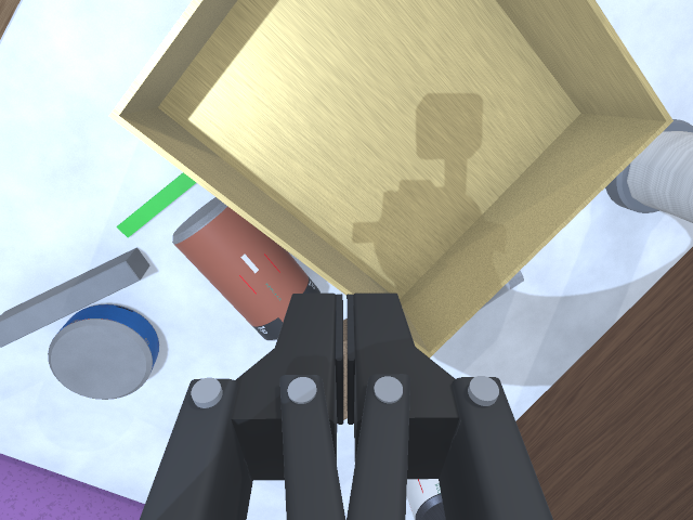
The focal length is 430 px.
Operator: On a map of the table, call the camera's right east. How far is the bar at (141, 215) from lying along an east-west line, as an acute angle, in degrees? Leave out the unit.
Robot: 36
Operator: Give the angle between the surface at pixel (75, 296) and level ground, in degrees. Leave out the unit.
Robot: 0
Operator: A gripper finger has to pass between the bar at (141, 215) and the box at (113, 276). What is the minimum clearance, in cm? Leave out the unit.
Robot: 1.1
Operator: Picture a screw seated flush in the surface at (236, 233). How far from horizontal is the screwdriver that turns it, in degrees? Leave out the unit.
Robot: 57
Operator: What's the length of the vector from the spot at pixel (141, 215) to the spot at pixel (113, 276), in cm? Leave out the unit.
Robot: 5.6
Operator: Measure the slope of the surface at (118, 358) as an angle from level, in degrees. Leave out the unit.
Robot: 0
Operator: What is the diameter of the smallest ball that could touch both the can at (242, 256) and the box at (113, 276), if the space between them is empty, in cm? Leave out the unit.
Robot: 4.3
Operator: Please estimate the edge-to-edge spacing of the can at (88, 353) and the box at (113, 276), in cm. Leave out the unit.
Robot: 0.8
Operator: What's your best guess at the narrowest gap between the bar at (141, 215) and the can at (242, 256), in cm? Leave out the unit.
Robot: 1.8
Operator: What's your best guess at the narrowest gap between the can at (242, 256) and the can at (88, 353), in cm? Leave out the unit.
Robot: 8.4
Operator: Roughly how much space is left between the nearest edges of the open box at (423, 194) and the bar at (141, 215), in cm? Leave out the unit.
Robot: 0.7
